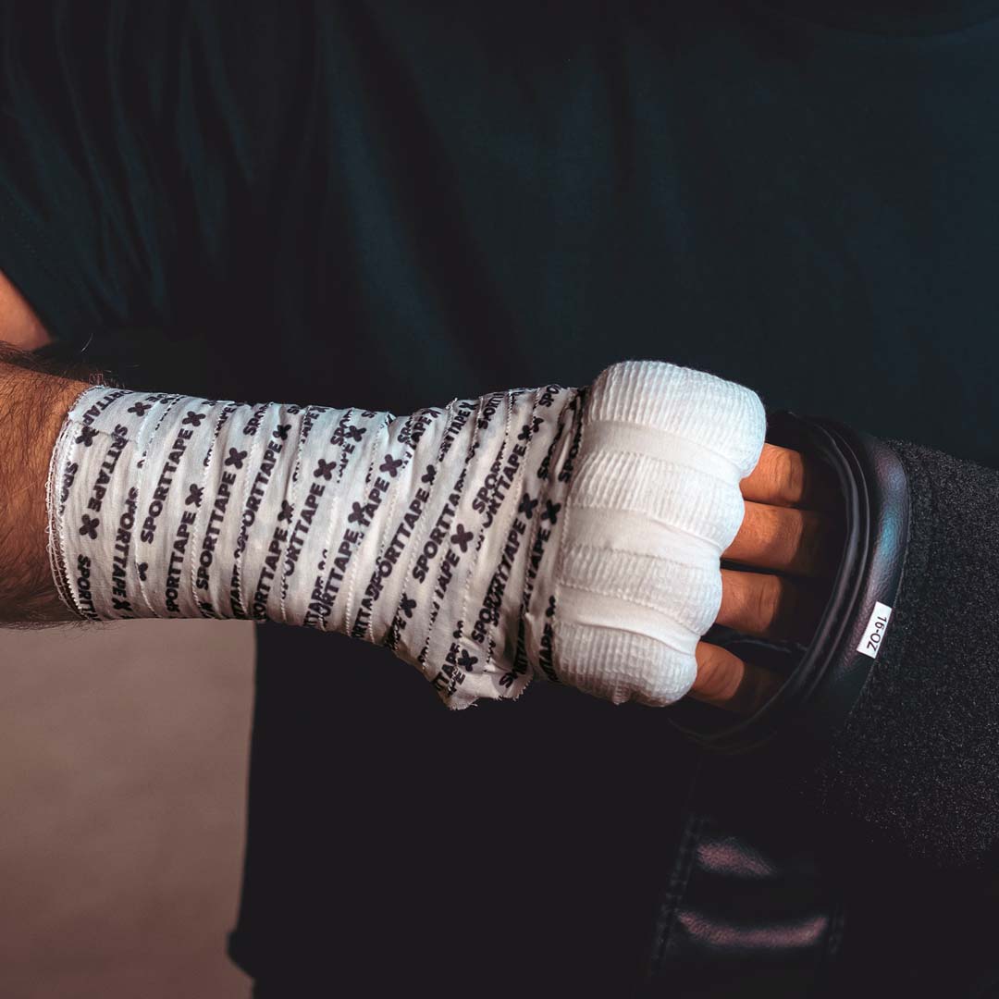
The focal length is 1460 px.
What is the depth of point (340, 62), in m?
0.62
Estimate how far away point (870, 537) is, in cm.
48.2
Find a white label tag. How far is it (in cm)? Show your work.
Position in the image: (875, 629)
Endpoints: (866, 654), (884, 603)
Apparent span = √((884 - 866)² + (654 - 603)²) = 54 px
True span ≈ 1.8 cm
Distance from the camera = focal length · true span / apparent span = 1460 · 1.8 / 54 = 48.7 cm
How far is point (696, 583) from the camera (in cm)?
46.1
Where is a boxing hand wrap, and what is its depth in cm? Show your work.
Position in the image: (423, 522)
Endpoints: (53, 511), (733, 536)
Apparent span = √((733 - 53)² + (536 - 511)²) = 680 px
True span ≈ 22.4 cm
Distance from the camera = focal length · true span / apparent span = 1460 · 22.4 / 680 = 48.1 cm
